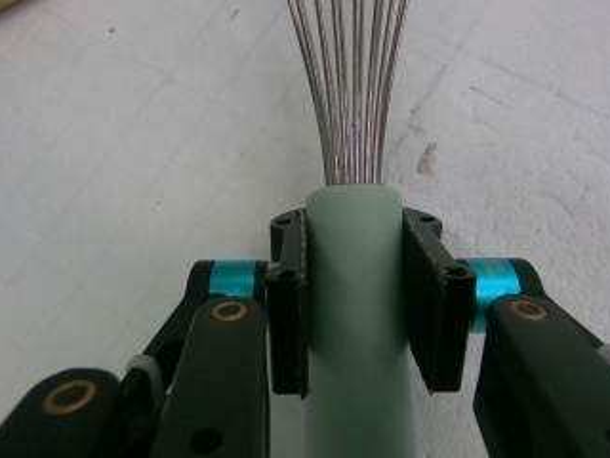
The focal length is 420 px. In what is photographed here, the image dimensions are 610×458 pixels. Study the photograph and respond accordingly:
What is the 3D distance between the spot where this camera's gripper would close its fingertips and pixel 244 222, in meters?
0.030

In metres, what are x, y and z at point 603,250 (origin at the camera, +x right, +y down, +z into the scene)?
(0.078, 0.006, 0.106)

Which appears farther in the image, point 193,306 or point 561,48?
point 561,48

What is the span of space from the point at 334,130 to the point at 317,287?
1.48 inches

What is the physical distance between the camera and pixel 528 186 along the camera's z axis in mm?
113

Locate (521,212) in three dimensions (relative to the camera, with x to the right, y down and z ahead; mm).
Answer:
(59, -4, 111)

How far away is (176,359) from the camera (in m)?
0.069

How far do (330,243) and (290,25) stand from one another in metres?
0.086

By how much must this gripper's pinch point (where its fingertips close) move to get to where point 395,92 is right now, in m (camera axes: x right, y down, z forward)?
(0.018, -0.050, 0.013)

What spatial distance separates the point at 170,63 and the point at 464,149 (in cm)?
9.8

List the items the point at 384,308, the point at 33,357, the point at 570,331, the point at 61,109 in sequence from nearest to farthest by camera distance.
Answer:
the point at 570,331 → the point at 384,308 → the point at 33,357 → the point at 61,109

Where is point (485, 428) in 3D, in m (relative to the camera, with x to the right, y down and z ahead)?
(0.031, 0.034, 0.070)

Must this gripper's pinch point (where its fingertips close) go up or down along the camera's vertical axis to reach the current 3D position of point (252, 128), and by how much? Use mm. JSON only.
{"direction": "up", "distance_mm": 39}

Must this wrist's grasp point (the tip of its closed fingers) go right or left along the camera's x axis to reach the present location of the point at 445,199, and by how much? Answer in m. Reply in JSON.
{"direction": "right", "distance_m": 0.029}

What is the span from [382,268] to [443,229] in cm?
3.6

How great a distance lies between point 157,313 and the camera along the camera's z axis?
0.117 meters

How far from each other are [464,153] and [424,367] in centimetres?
6.6

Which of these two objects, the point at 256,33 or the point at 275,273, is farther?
the point at 256,33

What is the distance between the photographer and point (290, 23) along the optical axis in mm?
136

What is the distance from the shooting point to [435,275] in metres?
0.072

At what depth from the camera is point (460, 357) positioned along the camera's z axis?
7.3 cm

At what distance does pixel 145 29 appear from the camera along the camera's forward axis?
143 mm

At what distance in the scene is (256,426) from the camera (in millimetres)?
47

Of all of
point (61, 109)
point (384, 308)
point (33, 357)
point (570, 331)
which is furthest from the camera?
point (61, 109)

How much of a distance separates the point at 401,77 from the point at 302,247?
73mm

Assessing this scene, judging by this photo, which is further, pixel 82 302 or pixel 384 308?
pixel 82 302

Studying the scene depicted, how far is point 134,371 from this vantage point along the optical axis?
63 mm
